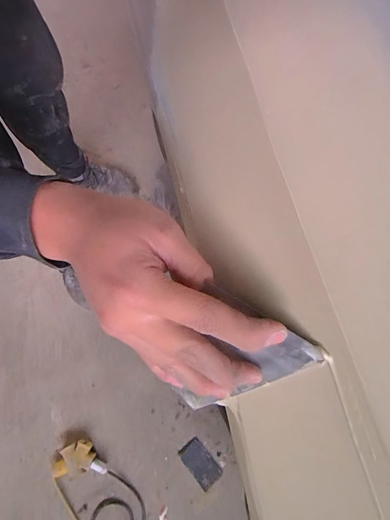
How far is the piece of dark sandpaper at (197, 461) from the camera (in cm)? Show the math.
Opposite edges: (185, 444), (215, 482)
Physical size: about 13.7 cm
Size in pixels = sqrt((215 - 185)^2 + (482 - 444)^2) = 48 px
Focal length: about 300 px
Distance = focal length * physical size / size in pixels = 300 * 13.7 / 48 = 85.6 cm
